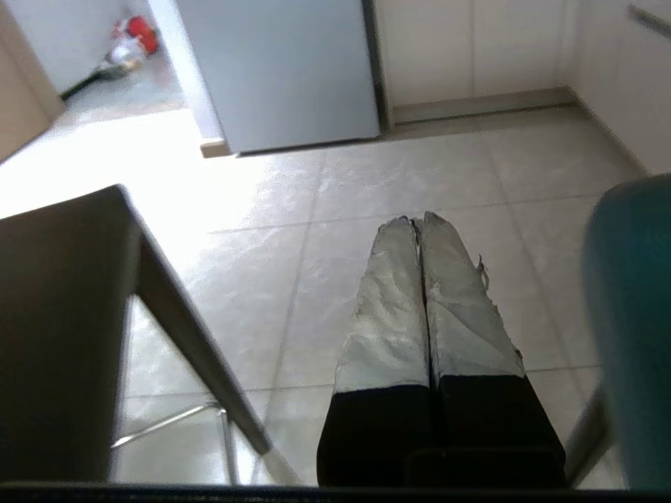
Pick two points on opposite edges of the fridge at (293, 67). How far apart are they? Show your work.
True size ≈ 66.2 cm
Edge pixels: (204, 79), (378, 57)
Size in the image = √((378 − 204)² + (79 − 57)²) = 175 px
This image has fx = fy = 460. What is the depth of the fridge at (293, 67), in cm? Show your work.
Depth = focal length × true size / size in the image = 460 × 66.2 / 175 = 174.0 cm
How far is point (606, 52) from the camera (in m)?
1.289
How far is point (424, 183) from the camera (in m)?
1.527
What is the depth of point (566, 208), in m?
1.343
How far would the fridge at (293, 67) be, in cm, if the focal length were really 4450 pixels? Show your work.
Depth = focal length × true size / size in the image = 4450 × 66.2 / 175 = 1683.4 cm
